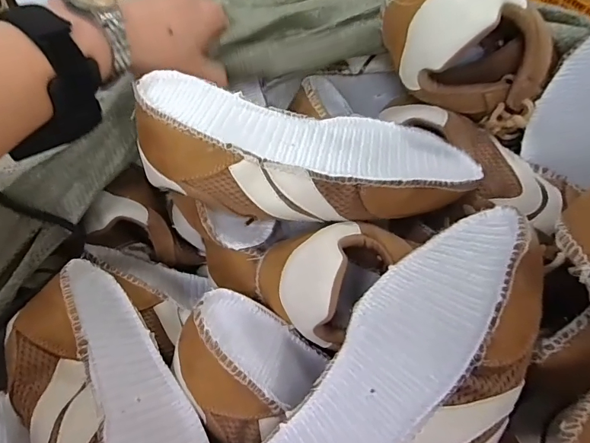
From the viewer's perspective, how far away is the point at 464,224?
27.8 cm

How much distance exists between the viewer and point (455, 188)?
0.287 m

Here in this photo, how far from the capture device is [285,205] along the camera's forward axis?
0.910ft

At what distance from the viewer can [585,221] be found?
0.216 metres

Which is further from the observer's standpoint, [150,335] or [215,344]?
[150,335]

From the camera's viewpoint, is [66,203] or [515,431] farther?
[66,203]

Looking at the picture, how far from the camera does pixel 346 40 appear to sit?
0.343 meters

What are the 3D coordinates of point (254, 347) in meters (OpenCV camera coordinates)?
(-0.027, 0.082, 0.269)

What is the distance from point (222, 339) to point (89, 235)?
18.1cm

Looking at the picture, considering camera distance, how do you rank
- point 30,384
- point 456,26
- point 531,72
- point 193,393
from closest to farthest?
point 30,384 → point 193,393 → point 456,26 → point 531,72

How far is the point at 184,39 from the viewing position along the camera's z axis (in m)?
0.303

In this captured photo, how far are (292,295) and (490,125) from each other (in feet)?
0.640

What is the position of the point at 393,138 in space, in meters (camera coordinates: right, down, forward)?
(0.067, -0.057, 0.327)

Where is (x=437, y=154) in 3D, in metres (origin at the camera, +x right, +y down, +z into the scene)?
(0.097, -0.045, 0.326)

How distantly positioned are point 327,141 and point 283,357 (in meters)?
0.152

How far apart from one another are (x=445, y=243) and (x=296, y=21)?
206 millimetres

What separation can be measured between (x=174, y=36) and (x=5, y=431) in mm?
269

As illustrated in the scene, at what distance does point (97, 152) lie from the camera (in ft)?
0.976

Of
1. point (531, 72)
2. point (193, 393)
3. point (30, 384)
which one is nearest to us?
point (30, 384)

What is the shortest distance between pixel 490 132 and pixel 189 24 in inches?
9.01

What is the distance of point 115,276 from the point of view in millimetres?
302

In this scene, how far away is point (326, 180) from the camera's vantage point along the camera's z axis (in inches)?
10.79

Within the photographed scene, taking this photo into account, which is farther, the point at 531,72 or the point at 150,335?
the point at 531,72
